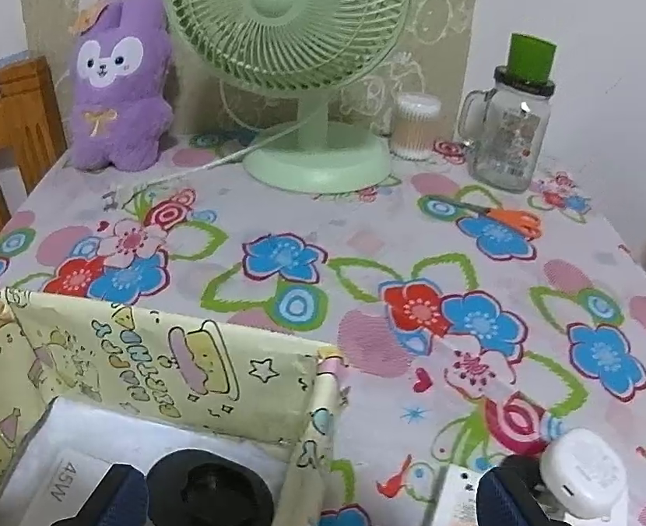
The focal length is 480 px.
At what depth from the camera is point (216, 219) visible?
45.6 cm

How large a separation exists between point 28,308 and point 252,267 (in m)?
0.197

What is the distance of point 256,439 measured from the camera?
24.4 centimetres

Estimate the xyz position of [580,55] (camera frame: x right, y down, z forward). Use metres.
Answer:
(0.360, -0.309, 0.568)

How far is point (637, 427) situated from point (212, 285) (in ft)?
1.142

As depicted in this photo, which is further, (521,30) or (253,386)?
(521,30)

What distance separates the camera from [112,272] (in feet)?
1.278

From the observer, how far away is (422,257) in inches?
16.66

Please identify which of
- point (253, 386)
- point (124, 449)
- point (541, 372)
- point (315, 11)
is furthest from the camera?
point (315, 11)

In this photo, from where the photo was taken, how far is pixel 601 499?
0.198 metres

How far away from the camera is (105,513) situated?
0.079 metres

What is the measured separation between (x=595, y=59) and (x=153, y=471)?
722 mm

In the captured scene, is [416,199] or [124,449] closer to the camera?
[124,449]

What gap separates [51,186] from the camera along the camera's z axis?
51.7 cm

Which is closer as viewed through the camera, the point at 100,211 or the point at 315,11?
the point at 315,11

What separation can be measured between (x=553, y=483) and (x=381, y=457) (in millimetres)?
102

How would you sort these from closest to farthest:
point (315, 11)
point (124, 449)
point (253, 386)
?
1. point (253, 386)
2. point (124, 449)
3. point (315, 11)

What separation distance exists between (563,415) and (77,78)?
0.603 metres

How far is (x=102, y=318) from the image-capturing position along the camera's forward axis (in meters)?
0.216

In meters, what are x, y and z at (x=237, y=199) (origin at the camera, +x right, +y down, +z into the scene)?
(-0.087, -0.067, 0.489)

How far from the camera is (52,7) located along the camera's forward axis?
0.497 metres

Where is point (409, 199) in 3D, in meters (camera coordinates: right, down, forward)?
(0.091, -0.069, 0.503)

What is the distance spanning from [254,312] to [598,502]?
0.265m
